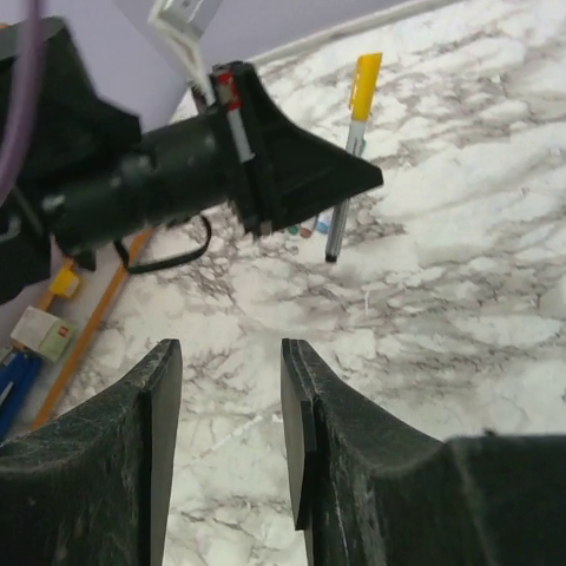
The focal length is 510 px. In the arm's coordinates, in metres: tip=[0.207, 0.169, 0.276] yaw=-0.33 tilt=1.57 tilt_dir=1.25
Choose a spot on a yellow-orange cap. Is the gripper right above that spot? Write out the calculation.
Yellow-orange cap: pixel (368, 64)
Spot straight below the gripper: (495, 532)
Offset right in the picture ≈ 0.046 m (measured in the arm's xy plane; from this camera angle, the point appears left of the landing spot)
Offset up in the picture ≈ 0.223 m
Picture right, in the arm's axes = (cos(yaw), sin(yaw)) = (cos(-0.33), sin(-0.33)) = (0.946, -0.324)
Picture up, in the arm's axes = (-sin(yaw), cos(yaw)) = (0.324, 0.946)
Move = offset right * picture right + offset up * picture up = 0.046 * (0.946, -0.324) + 0.223 * (0.324, 0.946) = (0.116, 0.196) m
Target = tip + move = (0.207, 0.169) + (0.116, 0.196) = (0.323, 0.365) m
Distance to move = sqrt(0.116^2 + 0.196^2) = 0.228 m
Lined up (within 0.02 m)? 0.228 >= 0.02, so no
